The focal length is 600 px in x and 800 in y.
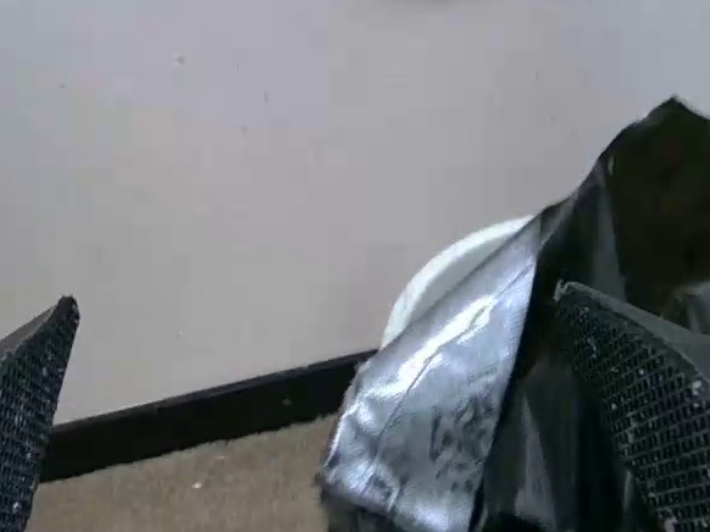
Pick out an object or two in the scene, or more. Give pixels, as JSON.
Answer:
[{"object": "crinkled trash bag", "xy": [466, 450]}]

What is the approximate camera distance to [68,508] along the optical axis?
61.4cm

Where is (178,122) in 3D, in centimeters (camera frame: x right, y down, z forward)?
(-16.7, -10.2, 54.6)

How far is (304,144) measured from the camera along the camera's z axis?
1.926ft

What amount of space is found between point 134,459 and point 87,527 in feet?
0.260

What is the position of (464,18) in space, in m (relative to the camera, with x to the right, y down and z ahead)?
(0.103, -0.178, 0.590)

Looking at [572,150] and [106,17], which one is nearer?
[106,17]

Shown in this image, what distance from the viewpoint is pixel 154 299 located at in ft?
1.961

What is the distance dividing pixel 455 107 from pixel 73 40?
37.0 centimetres

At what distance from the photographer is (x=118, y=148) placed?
0.538 m

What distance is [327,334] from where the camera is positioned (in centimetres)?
66.7

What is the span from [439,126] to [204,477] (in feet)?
1.239

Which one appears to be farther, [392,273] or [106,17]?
[392,273]

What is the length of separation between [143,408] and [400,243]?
1.031 feet

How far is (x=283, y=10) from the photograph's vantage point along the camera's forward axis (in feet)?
1.770

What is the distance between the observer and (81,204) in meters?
0.544

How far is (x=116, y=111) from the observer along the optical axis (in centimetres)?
52.6
